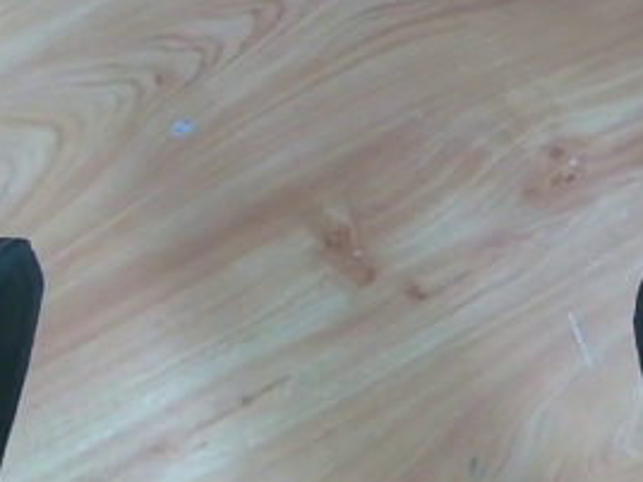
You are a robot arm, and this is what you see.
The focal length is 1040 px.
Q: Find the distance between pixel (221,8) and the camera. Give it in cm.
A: It's about 41.0 cm away.
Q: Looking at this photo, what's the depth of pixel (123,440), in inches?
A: Estimated at 15.8 in.
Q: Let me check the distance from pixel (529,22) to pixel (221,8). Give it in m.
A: Looks like 0.124 m.
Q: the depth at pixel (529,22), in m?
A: Roughly 0.412 m from the viewpoint.
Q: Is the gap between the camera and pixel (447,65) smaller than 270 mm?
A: No
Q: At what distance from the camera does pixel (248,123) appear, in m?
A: Depth: 0.408 m.
